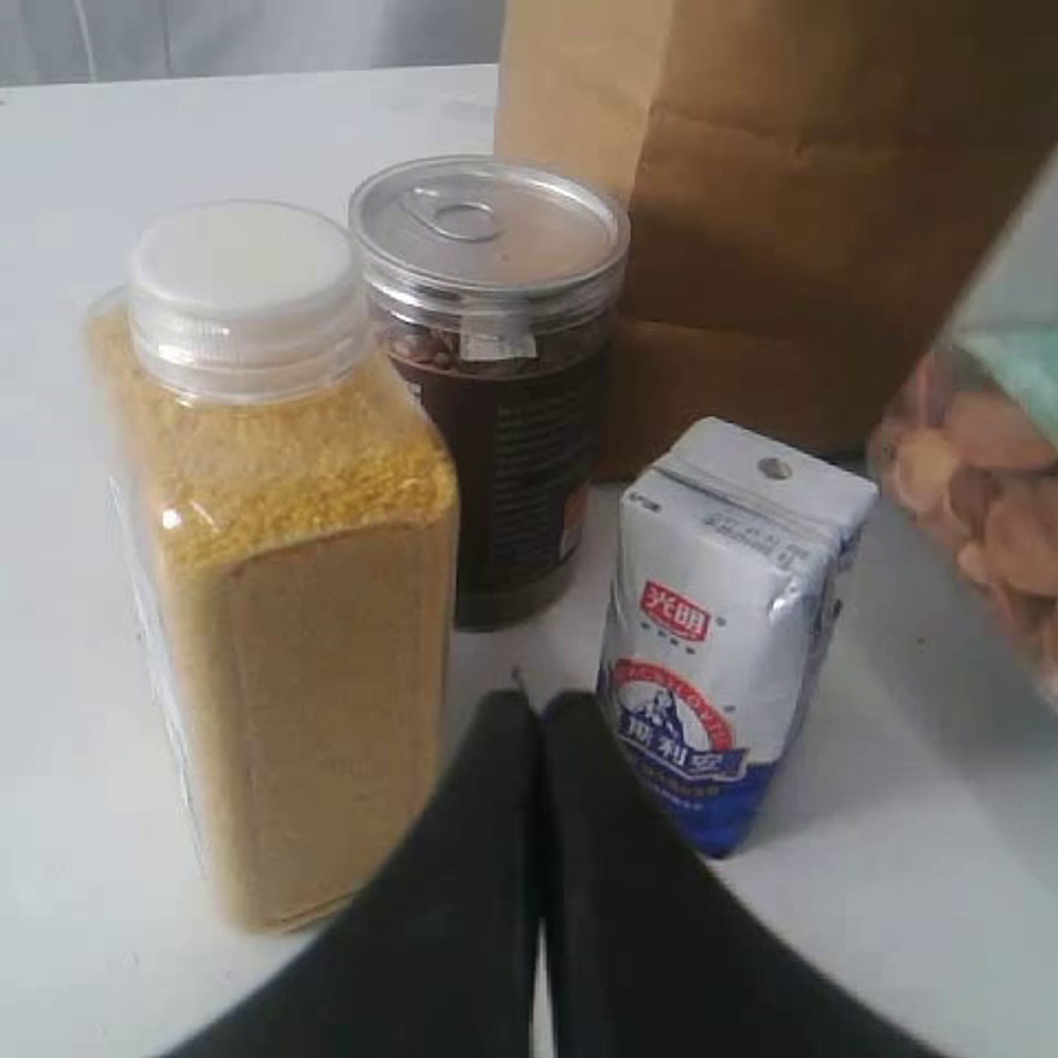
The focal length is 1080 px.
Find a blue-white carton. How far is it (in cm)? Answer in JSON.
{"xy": [732, 640], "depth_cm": 22.8}
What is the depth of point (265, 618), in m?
0.182
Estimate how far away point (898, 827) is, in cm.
29.0
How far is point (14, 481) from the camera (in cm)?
36.7
